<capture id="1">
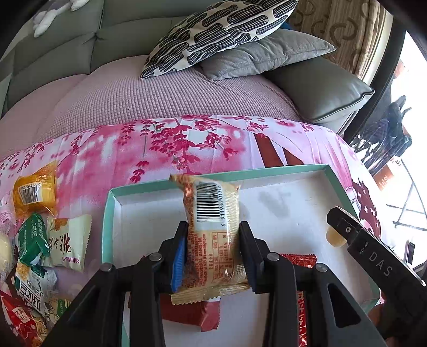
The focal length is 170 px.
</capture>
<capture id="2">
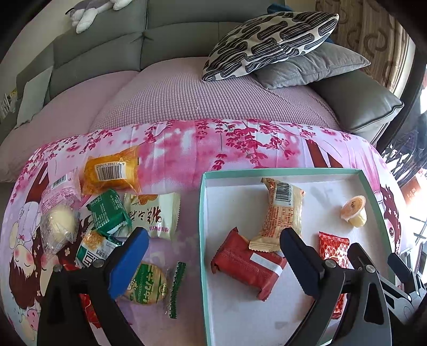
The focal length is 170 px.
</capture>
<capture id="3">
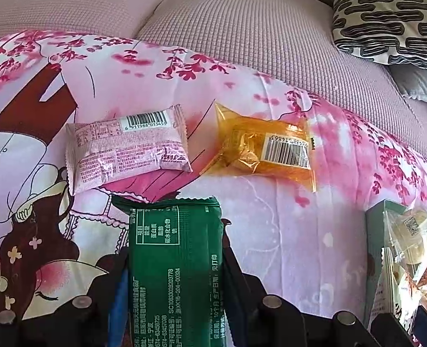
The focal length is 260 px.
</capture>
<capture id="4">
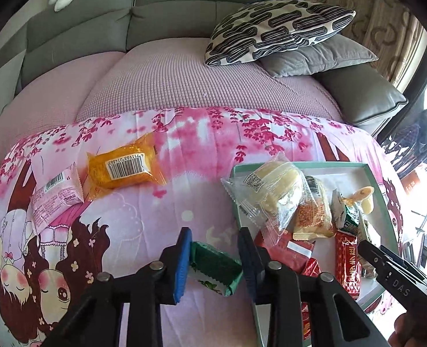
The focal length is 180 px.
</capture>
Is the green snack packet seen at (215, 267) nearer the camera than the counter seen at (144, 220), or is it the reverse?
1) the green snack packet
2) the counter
1) the green snack packet
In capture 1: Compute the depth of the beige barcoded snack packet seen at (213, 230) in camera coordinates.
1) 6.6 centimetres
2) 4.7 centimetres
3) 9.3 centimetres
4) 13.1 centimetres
3) 9.3 centimetres
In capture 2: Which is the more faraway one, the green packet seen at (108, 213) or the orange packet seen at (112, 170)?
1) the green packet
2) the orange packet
2) the orange packet
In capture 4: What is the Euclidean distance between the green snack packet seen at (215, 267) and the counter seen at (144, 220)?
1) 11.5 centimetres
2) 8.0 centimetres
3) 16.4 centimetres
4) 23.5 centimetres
1) 11.5 centimetres
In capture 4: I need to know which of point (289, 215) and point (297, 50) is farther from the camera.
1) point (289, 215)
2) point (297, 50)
2) point (297, 50)
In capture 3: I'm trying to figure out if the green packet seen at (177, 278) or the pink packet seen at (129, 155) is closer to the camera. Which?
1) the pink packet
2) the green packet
2) the green packet
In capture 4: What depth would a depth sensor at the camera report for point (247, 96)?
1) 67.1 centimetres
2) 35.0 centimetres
2) 35.0 centimetres
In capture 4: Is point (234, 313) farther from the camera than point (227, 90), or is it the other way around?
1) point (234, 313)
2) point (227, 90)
2) point (227, 90)
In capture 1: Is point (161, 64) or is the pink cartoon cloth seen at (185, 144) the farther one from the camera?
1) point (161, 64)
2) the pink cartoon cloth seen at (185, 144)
1) point (161, 64)
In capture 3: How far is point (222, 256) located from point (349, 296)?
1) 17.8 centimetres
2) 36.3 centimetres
1) 17.8 centimetres
